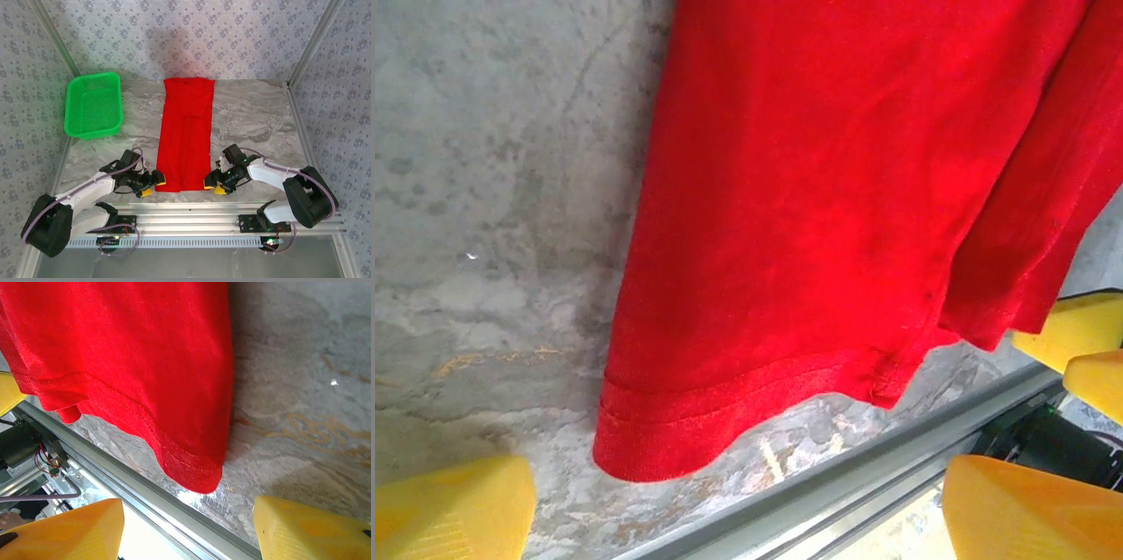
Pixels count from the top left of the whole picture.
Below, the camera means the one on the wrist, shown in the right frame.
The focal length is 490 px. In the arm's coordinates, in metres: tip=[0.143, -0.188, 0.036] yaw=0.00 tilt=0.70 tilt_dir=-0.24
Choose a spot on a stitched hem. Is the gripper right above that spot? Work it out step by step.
Stitched hem: at (736, 405)
Going straight down, the gripper lands at: (689, 432)
Error right in the image ≈ 0.013 m
Error up in the image ≈ -0.001 m
Image right, in the arm's axes = (cos(yaw), sin(yaw)) = (cos(0.00), sin(0.00)) = (1.000, 0.000)
Image up, in the arm's axes = (-sin(yaw), cos(yaw)) = (0.000, 1.000)
Move = error right * image right + error up * image up = 0.013 * (1.000, 0.000) + (-0.001) * (0.000, 1.000) = (0.013, -0.001) m
New position = tip + move = (0.143, -0.188) + (0.013, -0.001) = (0.156, -0.189) m
Distance to move = sqrt(0.013^2 + (-0.001)^2) = 0.013 m
Lined up (within 0.02 m)? 0.013 < 0.02, so yes
